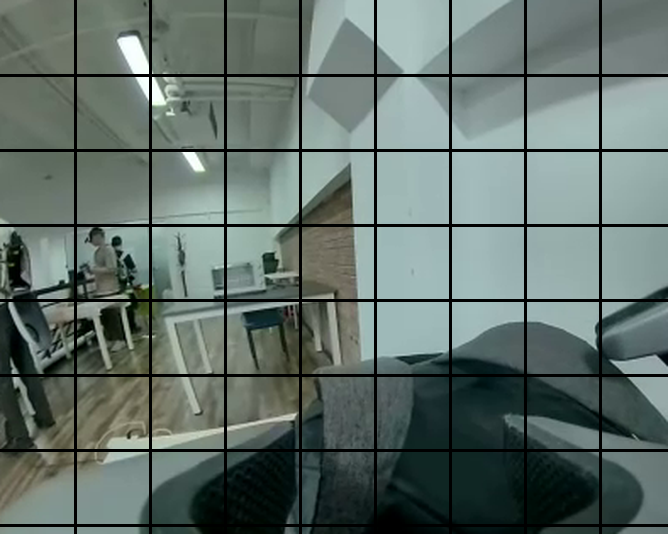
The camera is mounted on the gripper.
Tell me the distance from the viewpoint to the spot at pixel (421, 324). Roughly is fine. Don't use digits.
Sixty-two centimetres
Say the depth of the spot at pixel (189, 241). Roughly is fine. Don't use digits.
Five hundred seventy centimetres
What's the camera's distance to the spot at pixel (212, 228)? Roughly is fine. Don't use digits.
Five hundred eighty-two centimetres
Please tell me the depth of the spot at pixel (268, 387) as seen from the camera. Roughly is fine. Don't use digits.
Two hundred twenty centimetres
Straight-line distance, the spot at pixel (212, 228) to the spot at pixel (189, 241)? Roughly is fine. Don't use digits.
Sixty centimetres
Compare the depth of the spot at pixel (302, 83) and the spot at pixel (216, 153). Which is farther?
The spot at pixel (216, 153)
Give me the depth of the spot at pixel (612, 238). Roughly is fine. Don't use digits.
Twenty-nine centimetres
